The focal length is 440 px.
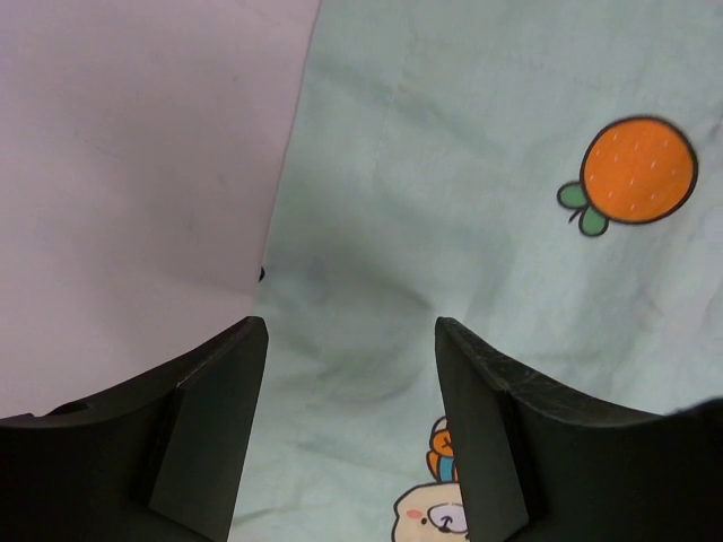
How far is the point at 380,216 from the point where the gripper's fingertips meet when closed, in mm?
38

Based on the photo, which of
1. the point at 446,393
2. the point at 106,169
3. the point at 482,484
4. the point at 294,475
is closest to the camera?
the point at 482,484

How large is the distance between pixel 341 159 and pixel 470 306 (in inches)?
2.67

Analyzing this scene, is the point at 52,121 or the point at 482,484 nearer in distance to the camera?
the point at 482,484

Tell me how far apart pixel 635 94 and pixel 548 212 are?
0.043 m

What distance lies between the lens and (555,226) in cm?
14.7

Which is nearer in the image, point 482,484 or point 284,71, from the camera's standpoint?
point 482,484

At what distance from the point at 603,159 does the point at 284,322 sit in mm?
121

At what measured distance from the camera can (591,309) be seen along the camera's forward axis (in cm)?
15.5

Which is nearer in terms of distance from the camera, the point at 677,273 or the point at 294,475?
the point at 677,273

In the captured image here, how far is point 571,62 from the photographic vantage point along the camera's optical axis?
0.432ft

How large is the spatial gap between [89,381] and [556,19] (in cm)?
20.9

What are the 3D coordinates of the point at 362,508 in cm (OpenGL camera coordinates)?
(-0.1, -9.9, -18.9)

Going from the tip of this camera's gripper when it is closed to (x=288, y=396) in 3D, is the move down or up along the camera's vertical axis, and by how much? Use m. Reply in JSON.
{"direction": "down", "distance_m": 0.031}

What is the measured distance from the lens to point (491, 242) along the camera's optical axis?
5.90 inches

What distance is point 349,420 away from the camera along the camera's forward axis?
6.89 inches

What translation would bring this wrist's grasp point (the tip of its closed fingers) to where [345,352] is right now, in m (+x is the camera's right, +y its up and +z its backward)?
(-0.001, -0.012, -0.016)

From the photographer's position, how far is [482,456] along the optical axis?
0.089m

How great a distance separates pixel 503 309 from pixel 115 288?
141mm

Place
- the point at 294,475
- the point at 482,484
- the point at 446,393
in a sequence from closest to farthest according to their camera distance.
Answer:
1. the point at 482,484
2. the point at 446,393
3. the point at 294,475

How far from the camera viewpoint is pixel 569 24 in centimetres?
12.9

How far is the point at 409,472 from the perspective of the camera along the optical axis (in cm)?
18.2

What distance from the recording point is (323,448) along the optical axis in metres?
0.180

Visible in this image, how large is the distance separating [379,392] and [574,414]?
110mm

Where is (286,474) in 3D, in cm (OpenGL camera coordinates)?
(-3.3, -8.3, -18.5)

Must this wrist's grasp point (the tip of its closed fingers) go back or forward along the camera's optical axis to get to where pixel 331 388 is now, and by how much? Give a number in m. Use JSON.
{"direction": "forward", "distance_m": 0.021}

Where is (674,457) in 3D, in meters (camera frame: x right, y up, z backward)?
(0.028, -0.016, -0.039)
